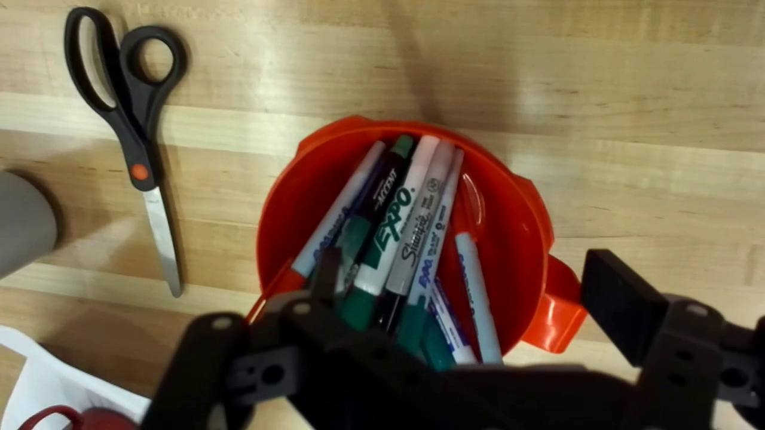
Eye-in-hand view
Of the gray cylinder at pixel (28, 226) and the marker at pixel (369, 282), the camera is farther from the gray cylinder.
